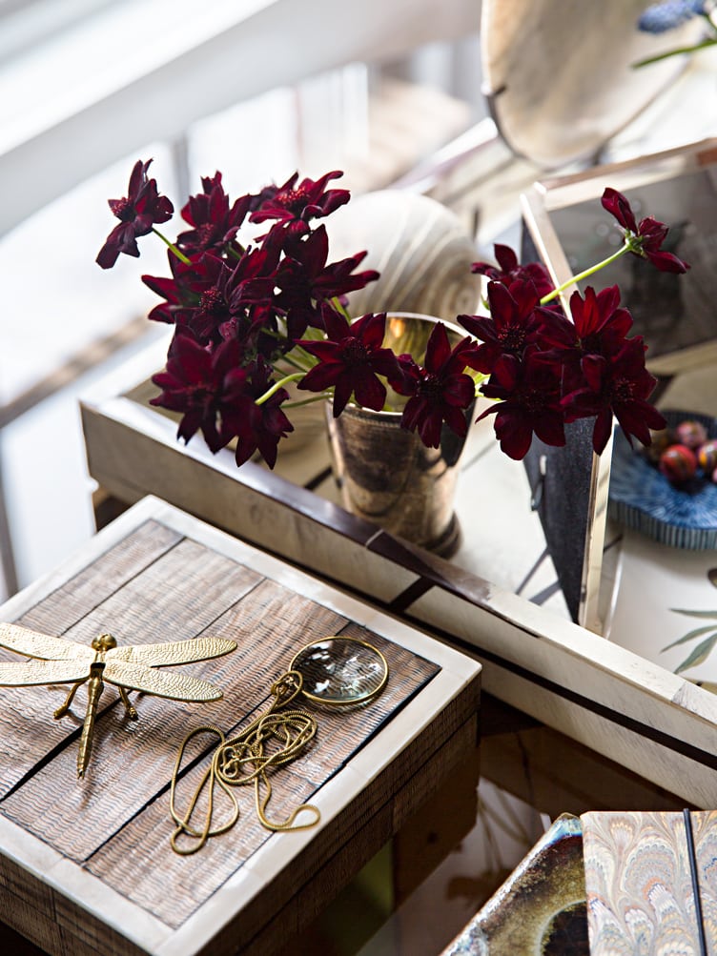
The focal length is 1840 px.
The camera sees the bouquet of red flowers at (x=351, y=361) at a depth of 846 millimetres.
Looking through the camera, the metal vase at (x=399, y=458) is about 949 millimetres away.
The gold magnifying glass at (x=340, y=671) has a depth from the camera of 875 millimetres.
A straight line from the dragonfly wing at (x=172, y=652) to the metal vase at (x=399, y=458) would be 164 millimetres long.
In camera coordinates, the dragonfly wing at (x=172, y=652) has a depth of 870 millimetres.
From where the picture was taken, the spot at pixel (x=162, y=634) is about 901 millimetres away.
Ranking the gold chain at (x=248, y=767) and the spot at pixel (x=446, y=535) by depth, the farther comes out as the spot at pixel (x=446, y=535).
